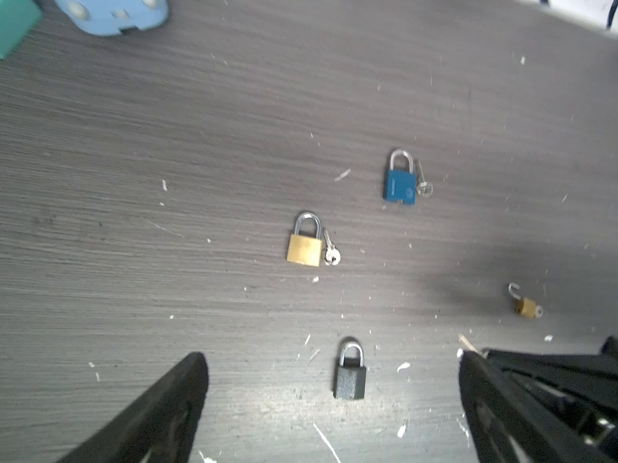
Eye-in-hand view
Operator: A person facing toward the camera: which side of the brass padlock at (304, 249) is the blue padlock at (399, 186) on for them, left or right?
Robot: Left.
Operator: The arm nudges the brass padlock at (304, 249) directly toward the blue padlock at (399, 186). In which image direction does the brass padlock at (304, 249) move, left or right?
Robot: Right.
